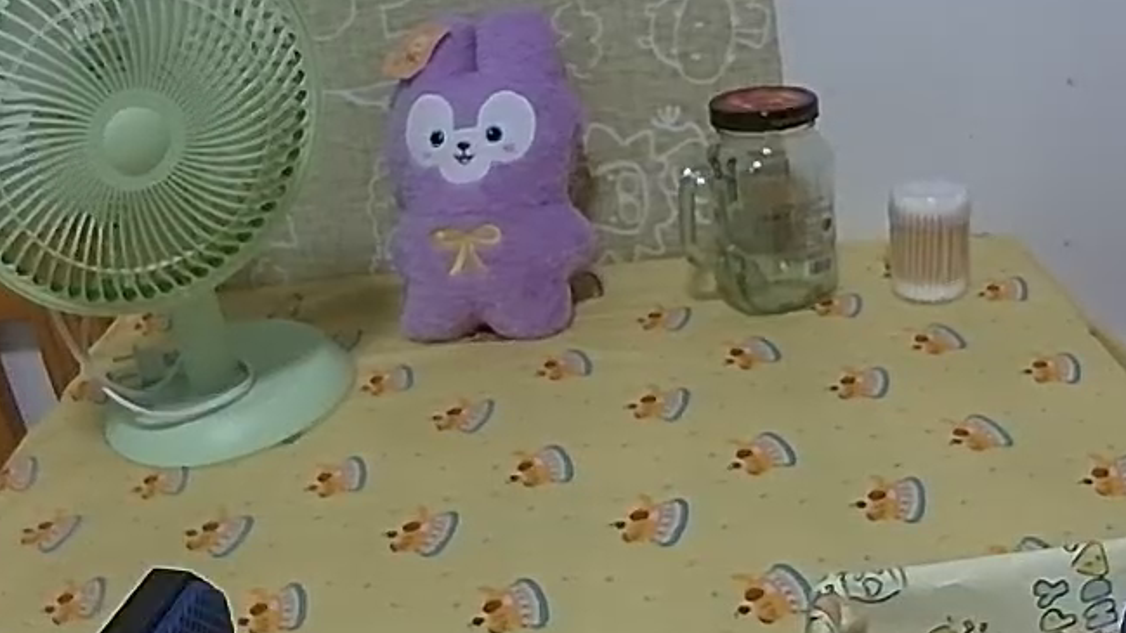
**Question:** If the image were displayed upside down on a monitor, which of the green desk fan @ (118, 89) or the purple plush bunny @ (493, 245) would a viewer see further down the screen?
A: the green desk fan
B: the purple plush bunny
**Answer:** A

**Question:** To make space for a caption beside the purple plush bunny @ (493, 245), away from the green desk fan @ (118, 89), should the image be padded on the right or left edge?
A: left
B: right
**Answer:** B

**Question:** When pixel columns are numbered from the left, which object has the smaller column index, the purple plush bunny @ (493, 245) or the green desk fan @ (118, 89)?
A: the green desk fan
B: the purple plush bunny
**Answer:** A

